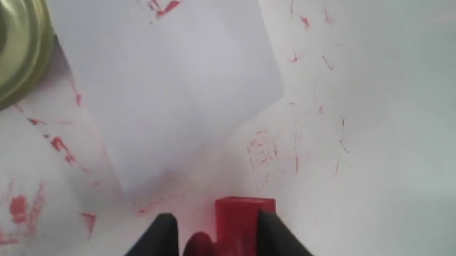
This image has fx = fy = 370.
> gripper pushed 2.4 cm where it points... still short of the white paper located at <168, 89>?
Yep.
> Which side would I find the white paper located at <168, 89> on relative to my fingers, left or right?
left
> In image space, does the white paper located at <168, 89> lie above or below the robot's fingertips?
Above.
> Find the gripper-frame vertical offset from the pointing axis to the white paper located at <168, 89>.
3.9 cm up.
